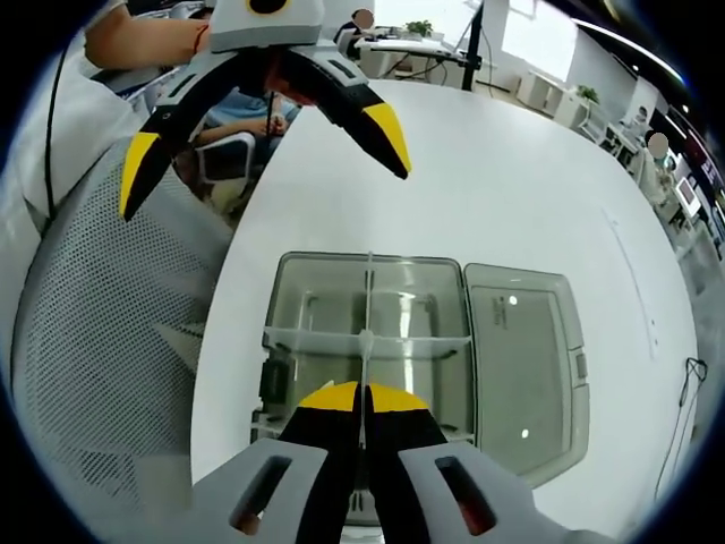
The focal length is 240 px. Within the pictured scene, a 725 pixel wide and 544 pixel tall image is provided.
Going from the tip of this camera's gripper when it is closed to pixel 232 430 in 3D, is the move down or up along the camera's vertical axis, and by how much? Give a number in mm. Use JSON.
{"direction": "down", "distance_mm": 51}

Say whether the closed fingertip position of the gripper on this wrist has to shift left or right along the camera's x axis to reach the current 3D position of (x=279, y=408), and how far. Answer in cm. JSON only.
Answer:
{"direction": "left", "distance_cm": 5.6}

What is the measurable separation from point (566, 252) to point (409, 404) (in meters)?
0.269

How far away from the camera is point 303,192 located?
24.5 centimetres

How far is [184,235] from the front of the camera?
173 millimetres

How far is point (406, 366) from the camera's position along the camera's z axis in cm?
15.8

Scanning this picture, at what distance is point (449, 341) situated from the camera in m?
0.118

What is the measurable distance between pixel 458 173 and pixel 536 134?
1.215ft

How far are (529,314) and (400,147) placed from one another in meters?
0.149

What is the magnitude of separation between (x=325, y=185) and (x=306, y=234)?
0.234 feet

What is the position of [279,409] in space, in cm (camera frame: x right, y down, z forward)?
(-5.1, 8.0, 12.4)

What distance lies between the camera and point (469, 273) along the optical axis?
0.152m

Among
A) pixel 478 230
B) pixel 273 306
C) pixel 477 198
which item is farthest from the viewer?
pixel 477 198

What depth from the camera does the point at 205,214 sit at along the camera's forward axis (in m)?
0.192

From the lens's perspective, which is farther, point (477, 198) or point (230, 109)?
point (230, 109)

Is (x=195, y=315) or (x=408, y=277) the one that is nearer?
(x=408, y=277)

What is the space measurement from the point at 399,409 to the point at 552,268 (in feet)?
0.749

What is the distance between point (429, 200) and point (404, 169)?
4.96 inches

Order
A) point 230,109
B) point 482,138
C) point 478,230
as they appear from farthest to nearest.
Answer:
point 230,109, point 482,138, point 478,230

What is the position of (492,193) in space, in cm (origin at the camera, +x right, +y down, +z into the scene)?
(15.7, -10.3, 24.9)

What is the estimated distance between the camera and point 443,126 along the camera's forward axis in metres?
0.335

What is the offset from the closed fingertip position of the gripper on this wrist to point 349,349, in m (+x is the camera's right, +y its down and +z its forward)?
(-0.013, -0.018, 0.017)

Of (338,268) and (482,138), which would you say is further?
(482,138)

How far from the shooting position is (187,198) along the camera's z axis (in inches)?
6.70

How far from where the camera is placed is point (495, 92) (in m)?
2.754

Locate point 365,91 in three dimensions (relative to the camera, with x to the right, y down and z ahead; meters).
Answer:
(0.001, -0.115, 0.116)

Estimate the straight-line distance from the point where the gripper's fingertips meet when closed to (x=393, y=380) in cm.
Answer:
3.3
